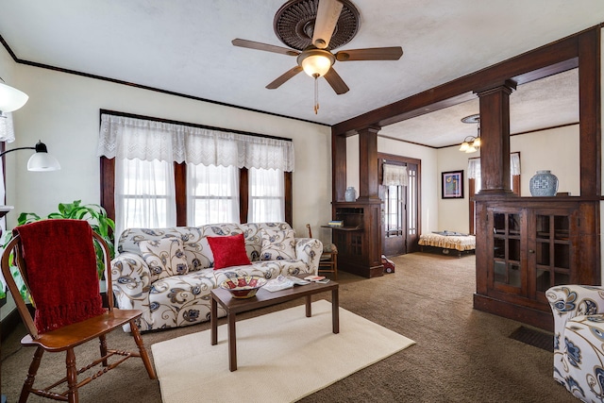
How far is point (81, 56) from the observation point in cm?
269

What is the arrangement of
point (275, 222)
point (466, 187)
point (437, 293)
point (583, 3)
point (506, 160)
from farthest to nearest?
point (466, 187), point (275, 222), point (437, 293), point (506, 160), point (583, 3)

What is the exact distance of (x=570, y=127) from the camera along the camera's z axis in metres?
5.10

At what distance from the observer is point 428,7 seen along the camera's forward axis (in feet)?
6.63

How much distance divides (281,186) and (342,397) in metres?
3.26

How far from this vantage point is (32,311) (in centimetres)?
281

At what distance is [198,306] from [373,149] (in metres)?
3.45

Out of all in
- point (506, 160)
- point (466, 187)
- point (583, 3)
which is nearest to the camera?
point (583, 3)

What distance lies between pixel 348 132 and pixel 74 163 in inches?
157

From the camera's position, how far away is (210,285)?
8.89 ft

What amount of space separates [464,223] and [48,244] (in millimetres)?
7469

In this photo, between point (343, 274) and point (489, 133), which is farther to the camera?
point (343, 274)

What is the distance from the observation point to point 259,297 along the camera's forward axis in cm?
209

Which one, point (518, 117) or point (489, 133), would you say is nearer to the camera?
point (489, 133)

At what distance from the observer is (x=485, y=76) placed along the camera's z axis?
2.93 metres

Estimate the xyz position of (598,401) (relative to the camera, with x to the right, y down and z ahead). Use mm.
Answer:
(1607, 1083, 1447)

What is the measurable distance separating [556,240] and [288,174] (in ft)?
11.3

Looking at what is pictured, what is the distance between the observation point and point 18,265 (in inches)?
61.4

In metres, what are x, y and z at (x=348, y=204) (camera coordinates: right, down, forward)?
(0.82, 0.05, 4.67)

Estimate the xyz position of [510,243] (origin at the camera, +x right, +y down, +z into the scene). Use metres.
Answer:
(2.15, 0.44, 2.77)

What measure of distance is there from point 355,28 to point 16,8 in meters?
2.61

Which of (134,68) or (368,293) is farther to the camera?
(368,293)

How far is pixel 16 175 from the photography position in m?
2.73
